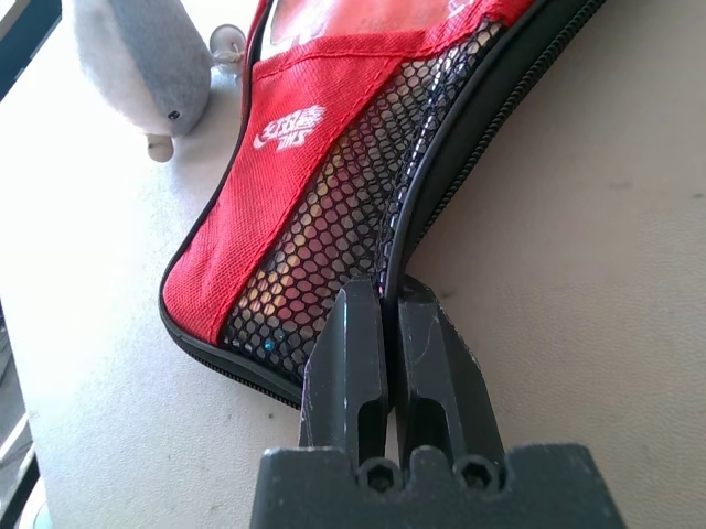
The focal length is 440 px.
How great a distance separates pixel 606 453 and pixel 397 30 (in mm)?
148

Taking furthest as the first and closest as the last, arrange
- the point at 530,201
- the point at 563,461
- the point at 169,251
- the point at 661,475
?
the point at 169,251 → the point at 530,201 → the point at 661,475 → the point at 563,461

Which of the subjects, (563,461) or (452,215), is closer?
(563,461)

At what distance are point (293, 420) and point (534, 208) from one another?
10.0cm

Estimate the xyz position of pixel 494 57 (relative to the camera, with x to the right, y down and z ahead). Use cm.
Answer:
(4.3, -6.1, 12.7)

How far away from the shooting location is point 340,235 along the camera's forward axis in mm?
136

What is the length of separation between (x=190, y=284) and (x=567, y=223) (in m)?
0.125

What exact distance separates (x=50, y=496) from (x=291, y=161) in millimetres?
180

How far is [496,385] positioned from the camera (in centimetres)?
12.1

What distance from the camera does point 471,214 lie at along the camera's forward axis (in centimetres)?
14.6

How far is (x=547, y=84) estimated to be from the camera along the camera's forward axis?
14.9 cm

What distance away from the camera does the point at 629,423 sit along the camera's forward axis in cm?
10.2

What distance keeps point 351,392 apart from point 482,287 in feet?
0.226

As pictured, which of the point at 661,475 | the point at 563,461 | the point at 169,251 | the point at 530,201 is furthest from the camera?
the point at 169,251

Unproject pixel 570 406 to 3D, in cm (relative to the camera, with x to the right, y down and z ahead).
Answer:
(5.7, 3.6, 10.9)

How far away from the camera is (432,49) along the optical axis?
0.479 feet

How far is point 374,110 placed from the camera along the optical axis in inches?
5.92

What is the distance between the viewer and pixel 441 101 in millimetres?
130

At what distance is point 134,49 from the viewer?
0.652 feet

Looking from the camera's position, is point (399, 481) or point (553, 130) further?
point (553, 130)

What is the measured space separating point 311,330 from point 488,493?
0.250 ft

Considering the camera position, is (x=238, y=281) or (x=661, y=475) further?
(x=238, y=281)

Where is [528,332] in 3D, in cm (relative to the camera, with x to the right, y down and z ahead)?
(5.1, 1.9, 12.2)
